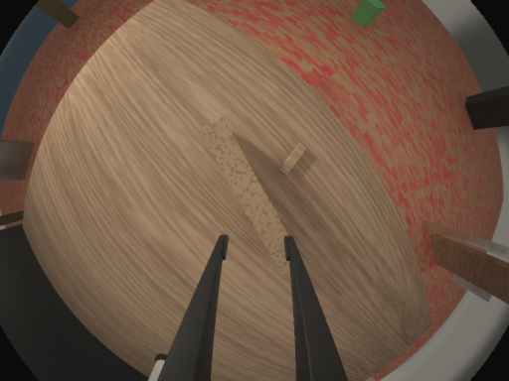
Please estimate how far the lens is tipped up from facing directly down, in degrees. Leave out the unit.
6
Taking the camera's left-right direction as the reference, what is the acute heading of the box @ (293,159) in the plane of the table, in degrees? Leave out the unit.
52
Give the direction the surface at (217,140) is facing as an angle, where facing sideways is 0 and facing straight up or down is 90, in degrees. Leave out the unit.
90
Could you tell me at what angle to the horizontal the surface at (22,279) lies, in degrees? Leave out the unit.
90
